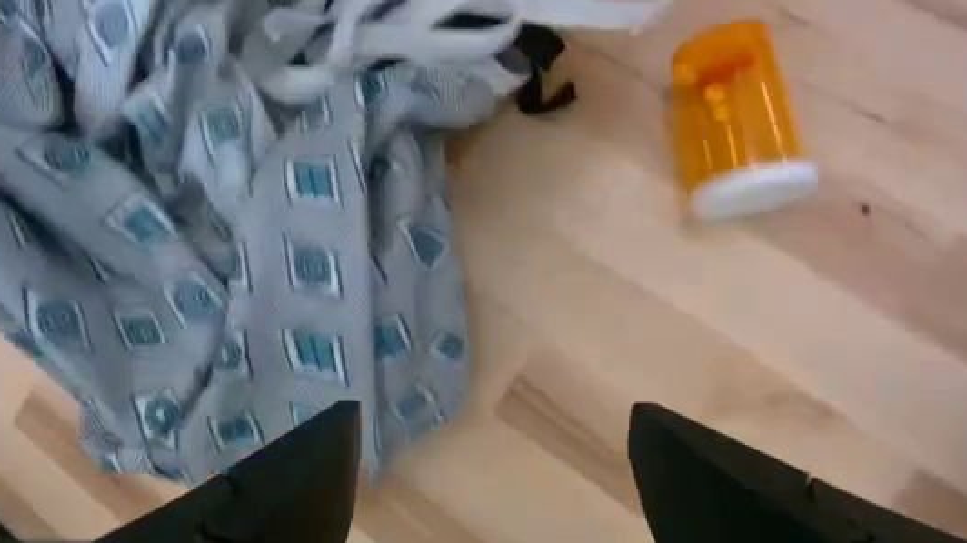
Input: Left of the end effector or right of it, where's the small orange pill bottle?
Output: Right.
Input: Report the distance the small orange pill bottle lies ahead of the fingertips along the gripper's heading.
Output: 14.9cm.
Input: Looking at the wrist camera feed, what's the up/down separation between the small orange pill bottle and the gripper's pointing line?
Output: 4.9cm up.
